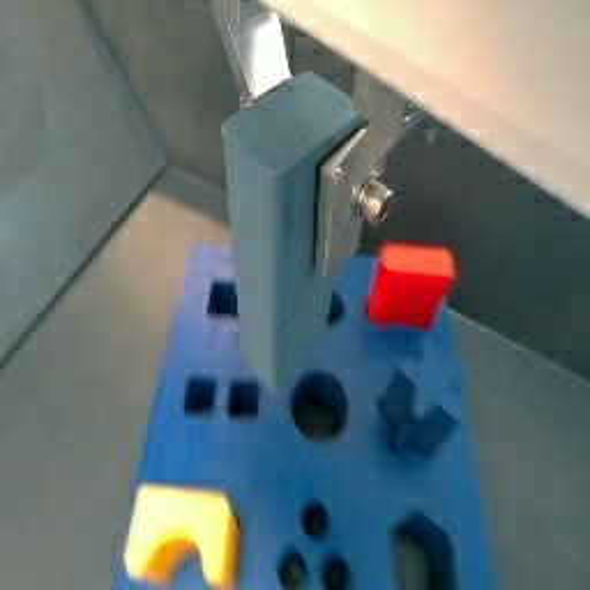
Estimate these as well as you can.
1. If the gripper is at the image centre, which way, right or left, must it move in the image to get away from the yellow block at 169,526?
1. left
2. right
2
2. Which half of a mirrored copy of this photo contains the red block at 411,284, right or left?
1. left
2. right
1
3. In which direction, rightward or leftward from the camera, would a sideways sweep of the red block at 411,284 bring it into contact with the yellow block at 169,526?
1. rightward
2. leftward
2
